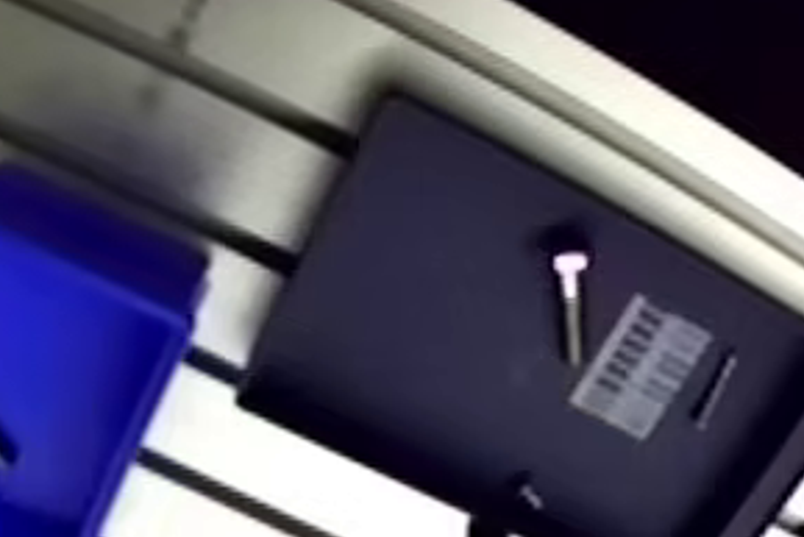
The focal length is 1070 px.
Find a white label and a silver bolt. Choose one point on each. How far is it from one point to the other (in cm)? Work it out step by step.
White label: pixel (652, 365), depth: about 40.2 cm
Silver bolt: pixel (568, 301), depth: about 38.1 cm
Gap in the image plane: about 4.2 cm
Depth gap = 40.2 - 38.1 = 2.1 cm
Straight-line distance = sqrt(gap in the image plane^2 + depth gap^2) = sqrt(4.2^2 + 2.1^2) = 4.7 cm
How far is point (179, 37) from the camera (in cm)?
35.8
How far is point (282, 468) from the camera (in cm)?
42.9
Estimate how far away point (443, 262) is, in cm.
38.6
